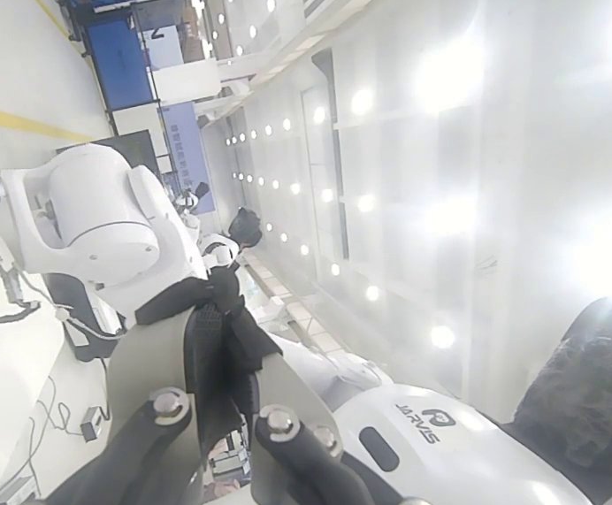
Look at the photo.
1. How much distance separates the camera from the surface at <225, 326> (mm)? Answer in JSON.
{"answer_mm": 121}
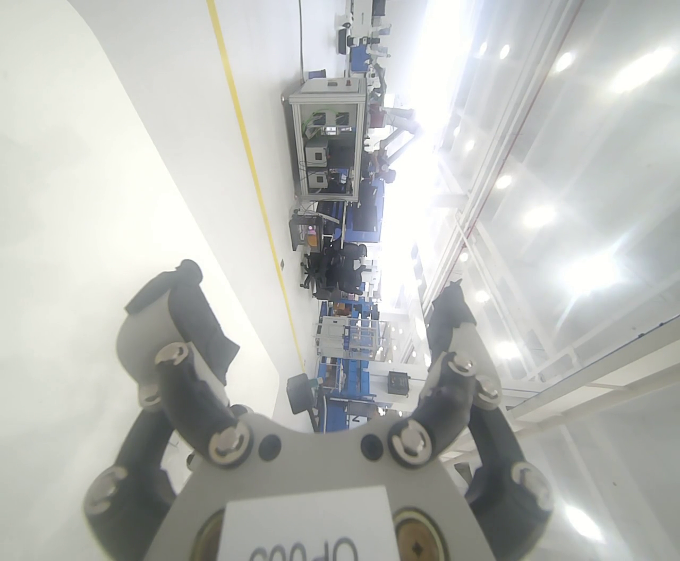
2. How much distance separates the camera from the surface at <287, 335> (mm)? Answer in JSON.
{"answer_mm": 3560}
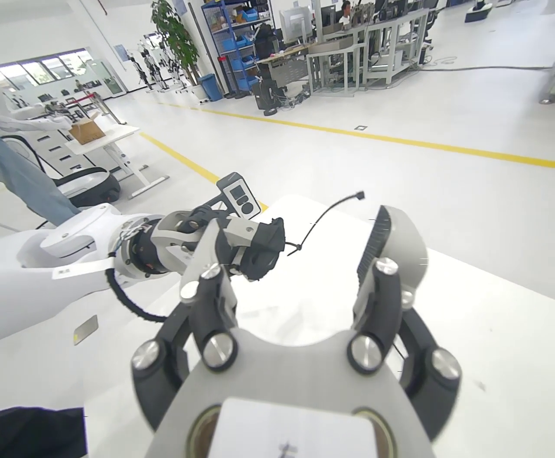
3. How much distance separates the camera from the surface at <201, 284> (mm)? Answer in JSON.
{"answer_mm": 79}
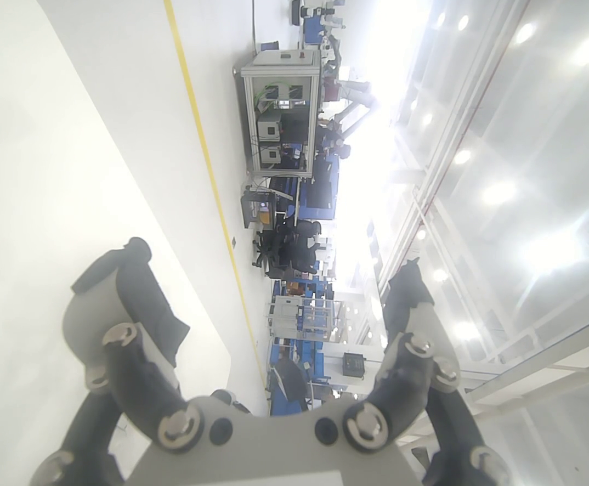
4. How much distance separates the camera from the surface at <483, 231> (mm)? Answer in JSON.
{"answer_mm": 4683}
